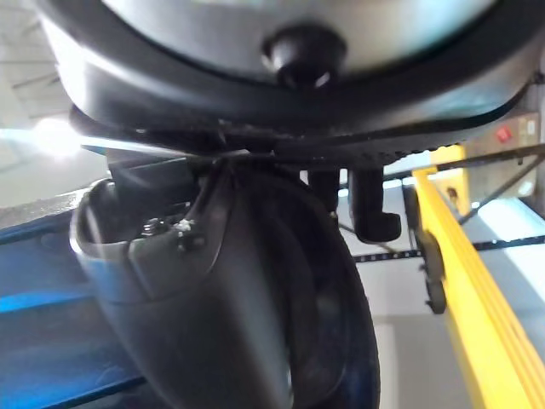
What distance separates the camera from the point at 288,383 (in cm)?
8.2

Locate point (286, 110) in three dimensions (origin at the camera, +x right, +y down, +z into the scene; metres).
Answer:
(0.002, -0.020, 0.053)

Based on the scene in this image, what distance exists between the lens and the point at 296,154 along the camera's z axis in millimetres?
71

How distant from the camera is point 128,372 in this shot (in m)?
0.106

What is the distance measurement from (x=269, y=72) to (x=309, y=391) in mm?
98

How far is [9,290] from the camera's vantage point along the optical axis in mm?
122

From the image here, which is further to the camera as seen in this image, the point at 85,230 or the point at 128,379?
the point at 128,379

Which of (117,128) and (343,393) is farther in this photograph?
(343,393)

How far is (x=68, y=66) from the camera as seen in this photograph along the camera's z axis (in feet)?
0.168

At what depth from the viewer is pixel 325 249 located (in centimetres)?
8.7

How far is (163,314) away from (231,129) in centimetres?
4.8

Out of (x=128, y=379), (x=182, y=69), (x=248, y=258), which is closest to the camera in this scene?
(x=182, y=69)

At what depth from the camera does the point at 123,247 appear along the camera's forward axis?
5.7 cm

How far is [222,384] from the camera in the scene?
7.0cm

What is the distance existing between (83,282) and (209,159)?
0.337ft

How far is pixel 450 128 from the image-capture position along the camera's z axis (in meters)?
0.063

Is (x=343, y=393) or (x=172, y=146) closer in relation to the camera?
(x=172, y=146)

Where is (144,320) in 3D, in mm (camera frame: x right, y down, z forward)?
(-33, 28, 63)

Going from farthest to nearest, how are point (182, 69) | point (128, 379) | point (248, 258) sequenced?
point (128, 379), point (248, 258), point (182, 69)

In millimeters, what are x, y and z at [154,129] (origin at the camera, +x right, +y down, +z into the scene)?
(-30, -19, 61)

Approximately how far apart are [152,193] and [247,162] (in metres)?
0.027

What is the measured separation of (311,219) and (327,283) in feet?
0.074

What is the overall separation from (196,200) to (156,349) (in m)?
0.040
